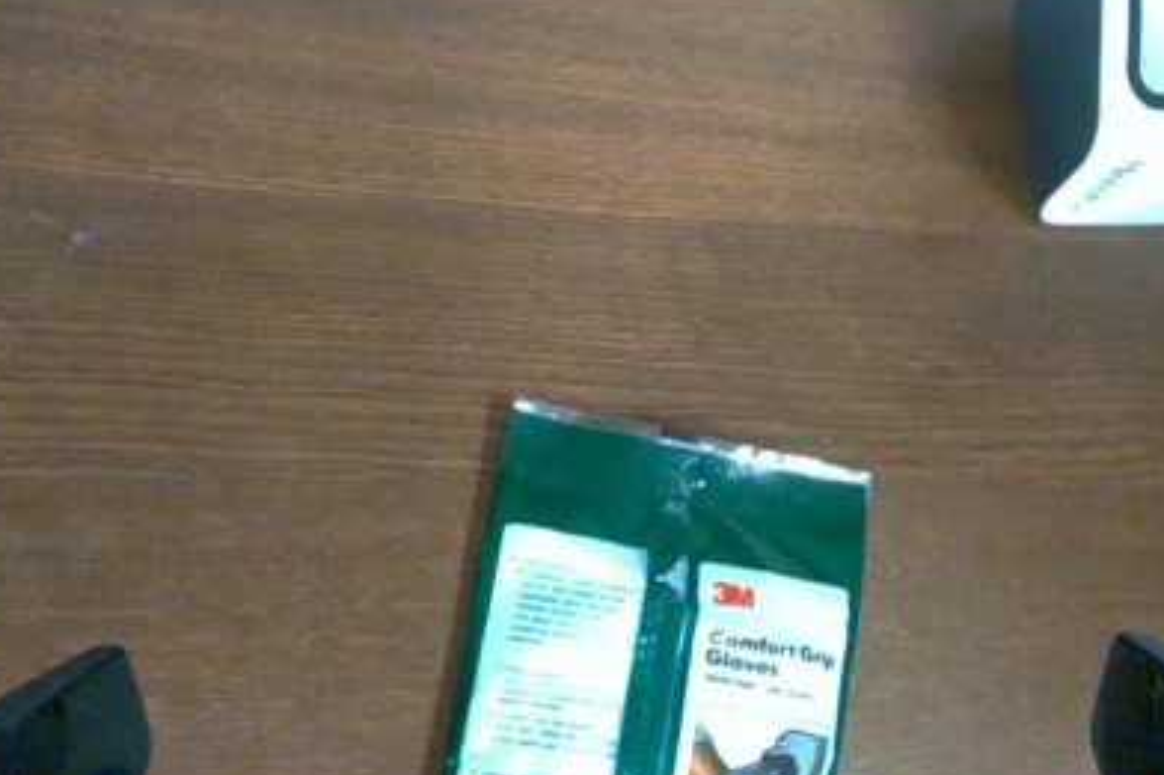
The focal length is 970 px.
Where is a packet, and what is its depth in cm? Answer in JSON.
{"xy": [666, 607], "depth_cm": 34.2}
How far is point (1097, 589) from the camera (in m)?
0.382
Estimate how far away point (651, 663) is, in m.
0.336
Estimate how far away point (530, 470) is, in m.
0.346
